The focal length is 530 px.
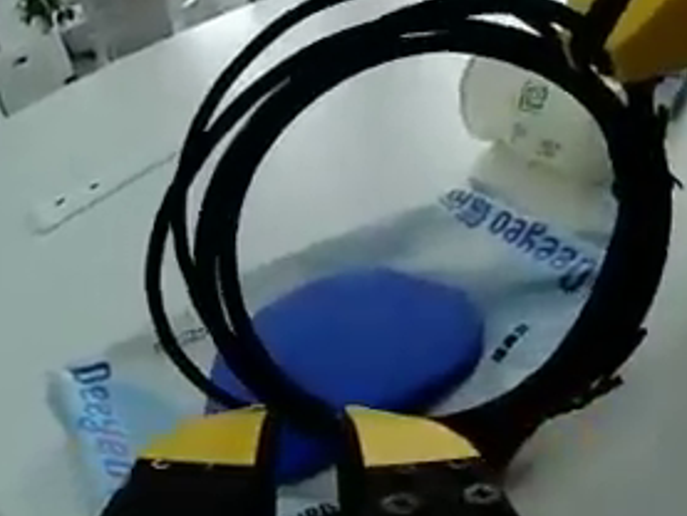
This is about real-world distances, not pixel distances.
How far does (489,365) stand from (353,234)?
96 millimetres

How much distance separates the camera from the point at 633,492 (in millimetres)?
136

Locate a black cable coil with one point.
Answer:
(403, 11)

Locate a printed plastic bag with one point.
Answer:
(544, 217)

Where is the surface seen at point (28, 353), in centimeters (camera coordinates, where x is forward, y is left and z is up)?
(25.6, 17.5, -6.1)

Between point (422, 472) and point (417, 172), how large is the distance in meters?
0.249

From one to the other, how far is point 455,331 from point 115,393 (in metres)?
0.133

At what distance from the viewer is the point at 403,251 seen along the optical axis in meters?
0.233

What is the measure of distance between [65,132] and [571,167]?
58.8 centimetres

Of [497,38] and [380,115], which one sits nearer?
[497,38]

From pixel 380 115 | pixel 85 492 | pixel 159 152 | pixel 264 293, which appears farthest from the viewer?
pixel 159 152

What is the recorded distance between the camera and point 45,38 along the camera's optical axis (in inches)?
102.88

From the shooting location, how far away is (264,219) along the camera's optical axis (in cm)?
31.6

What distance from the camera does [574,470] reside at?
0.150 metres

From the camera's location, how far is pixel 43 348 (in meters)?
0.257

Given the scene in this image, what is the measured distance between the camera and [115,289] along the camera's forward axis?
0.953 ft

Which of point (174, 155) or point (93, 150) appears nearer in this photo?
point (174, 155)

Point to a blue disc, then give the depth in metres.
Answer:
(370, 328), 0.202 metres

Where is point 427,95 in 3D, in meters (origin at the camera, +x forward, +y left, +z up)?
(0.409, -0.070, 0.130)

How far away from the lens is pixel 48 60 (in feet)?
8.623
